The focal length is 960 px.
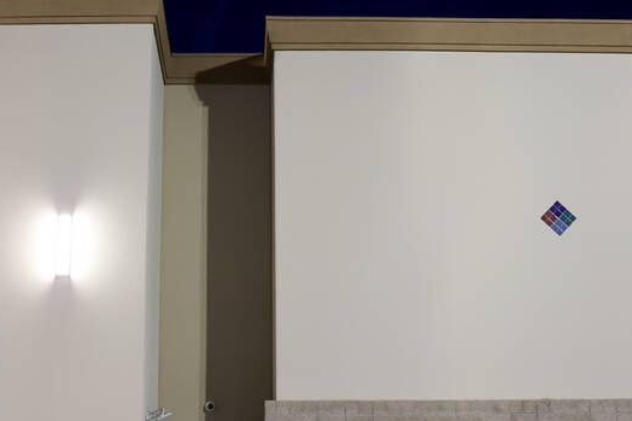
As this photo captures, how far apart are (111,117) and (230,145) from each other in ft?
9.12

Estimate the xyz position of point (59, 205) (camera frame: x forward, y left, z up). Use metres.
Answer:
(15.20, 4.13, 0.08)

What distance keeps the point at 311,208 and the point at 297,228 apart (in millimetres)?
437

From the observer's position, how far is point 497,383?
15668 mm

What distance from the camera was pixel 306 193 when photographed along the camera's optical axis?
16.2 meters

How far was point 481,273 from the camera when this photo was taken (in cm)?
1611

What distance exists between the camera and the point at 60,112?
15.7 m

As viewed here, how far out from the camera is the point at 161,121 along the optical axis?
17.6 metres

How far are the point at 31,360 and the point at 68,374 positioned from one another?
62cm

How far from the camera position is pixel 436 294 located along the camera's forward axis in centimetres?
1589

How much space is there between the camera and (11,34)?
52.3ft

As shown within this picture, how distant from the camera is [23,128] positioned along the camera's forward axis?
15541mm

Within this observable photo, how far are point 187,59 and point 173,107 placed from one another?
0.94m

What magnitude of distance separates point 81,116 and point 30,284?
291 centimetres

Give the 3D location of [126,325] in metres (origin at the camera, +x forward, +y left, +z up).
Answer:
(14.77, 2.97, -1.79)

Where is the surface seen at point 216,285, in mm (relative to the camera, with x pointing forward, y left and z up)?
(17110, 1792, -1342)

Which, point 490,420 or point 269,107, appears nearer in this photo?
point 490,420

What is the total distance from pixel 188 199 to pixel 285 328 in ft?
11.3

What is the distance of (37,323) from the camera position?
48.2ft
